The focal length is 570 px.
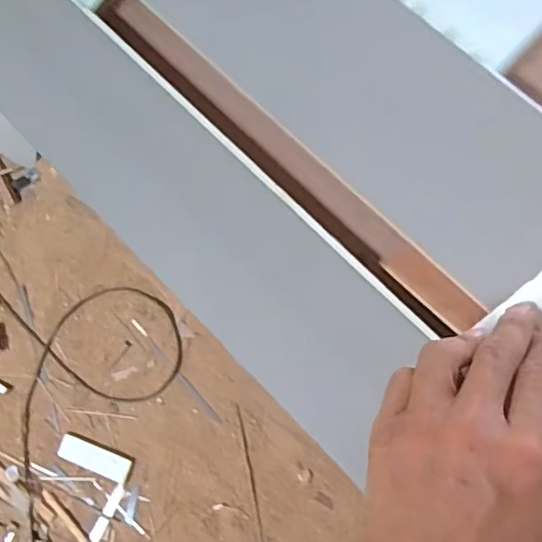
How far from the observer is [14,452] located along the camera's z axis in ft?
4.12

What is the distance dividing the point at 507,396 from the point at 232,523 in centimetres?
101.7

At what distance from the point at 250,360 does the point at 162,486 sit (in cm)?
92.2

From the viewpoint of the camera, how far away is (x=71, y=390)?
1271 millimetres

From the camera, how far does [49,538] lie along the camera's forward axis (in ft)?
3.95

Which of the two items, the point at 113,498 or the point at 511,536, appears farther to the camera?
the point at 113,498

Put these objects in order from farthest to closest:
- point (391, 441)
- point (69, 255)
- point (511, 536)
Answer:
point (69, 255), point (391, 441), point (511, 536)

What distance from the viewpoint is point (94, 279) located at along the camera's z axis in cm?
130.9

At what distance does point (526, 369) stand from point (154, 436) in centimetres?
107.2

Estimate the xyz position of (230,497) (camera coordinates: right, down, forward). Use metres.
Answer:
(-0.086, 0.486, 1.171)

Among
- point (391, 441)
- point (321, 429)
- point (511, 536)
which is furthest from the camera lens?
point (321, 429)

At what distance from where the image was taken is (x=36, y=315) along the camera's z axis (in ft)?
4.32

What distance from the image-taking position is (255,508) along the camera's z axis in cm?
116.5

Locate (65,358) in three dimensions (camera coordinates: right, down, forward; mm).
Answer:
(-481, 204, 1279)

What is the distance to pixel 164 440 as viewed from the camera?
1227 millimetres

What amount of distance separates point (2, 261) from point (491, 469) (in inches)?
52.09

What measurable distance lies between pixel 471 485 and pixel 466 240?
252 mm

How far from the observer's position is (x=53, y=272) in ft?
4.34

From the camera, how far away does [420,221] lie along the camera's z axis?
1.630 feet

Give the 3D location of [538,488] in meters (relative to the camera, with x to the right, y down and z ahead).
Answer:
(0.116, 0.096, 0.255)

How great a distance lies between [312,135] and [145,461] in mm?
942

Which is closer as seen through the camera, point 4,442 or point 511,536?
point 511,536

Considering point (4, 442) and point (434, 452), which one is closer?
point (434, 452)
